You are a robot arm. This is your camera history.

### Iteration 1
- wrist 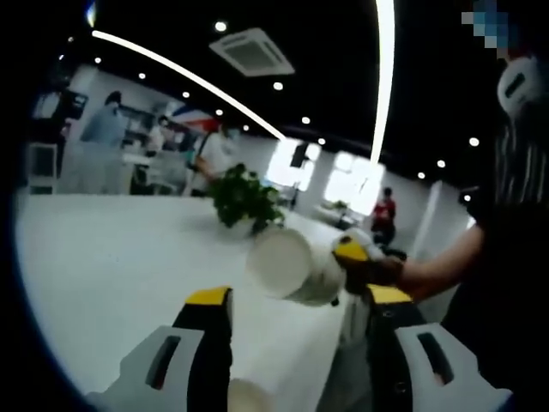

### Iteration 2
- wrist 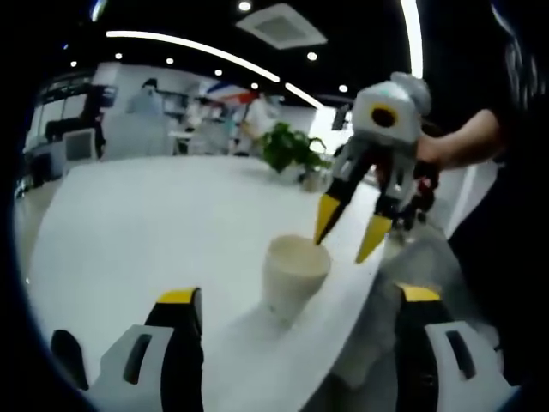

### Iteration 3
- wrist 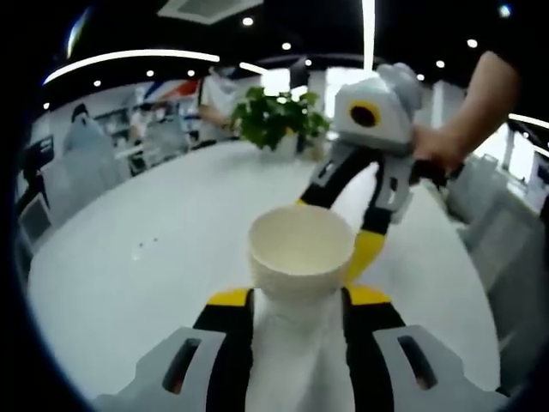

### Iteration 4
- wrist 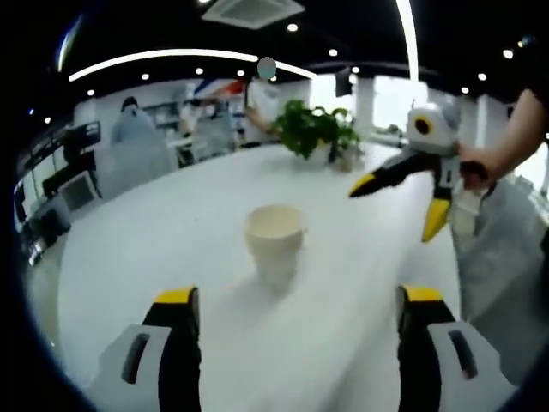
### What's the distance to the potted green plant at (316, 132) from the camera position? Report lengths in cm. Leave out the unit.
65.9

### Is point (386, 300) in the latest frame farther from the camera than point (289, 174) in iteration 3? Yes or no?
no

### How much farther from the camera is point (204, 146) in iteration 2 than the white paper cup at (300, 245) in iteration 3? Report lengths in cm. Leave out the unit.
220.0

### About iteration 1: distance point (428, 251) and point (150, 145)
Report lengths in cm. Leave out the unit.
762.7

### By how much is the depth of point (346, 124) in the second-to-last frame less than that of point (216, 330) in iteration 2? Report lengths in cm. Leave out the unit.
2.9

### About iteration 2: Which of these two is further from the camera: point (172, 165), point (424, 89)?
point (172, 165)

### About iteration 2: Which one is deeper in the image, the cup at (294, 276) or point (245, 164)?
point (245, 164)

